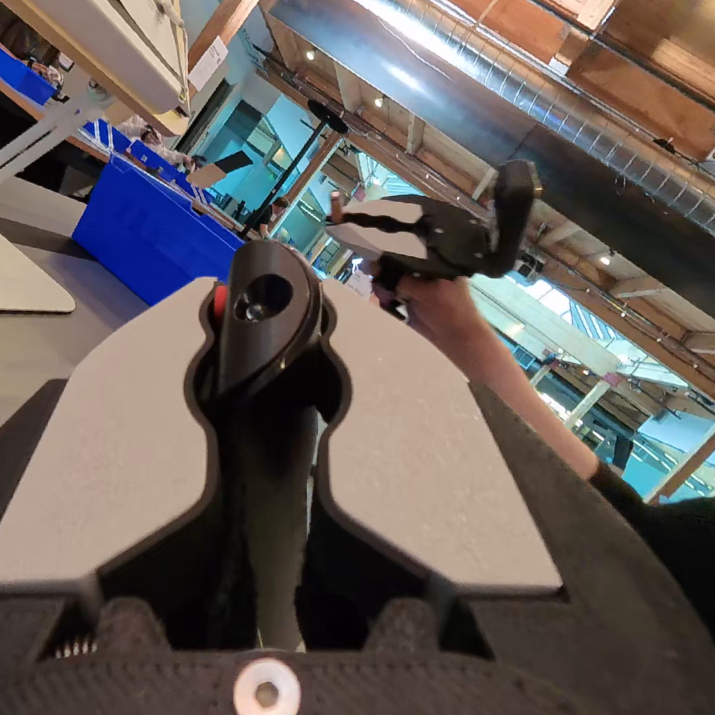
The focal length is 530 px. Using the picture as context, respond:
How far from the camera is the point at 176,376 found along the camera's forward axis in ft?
0.294

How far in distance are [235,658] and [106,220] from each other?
1.840ft

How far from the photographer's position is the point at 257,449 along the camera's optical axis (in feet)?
0.333

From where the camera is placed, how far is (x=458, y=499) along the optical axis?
77 millimetres

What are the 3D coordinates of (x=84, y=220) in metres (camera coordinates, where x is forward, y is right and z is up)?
(0.526, -0.295, 0.148)

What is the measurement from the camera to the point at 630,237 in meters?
4.431

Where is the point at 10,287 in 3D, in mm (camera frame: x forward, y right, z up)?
(323, -234, 47)

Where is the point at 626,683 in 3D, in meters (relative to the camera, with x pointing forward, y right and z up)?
(0.061, 0.026, -0.032)

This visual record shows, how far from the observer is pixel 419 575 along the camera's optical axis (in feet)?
0.220

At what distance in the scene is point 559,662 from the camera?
61 millimetres

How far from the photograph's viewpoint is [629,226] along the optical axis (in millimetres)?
4406

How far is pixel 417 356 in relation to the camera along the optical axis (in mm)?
102

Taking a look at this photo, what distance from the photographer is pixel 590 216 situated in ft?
14.562

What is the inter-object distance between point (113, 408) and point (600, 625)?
0.070m
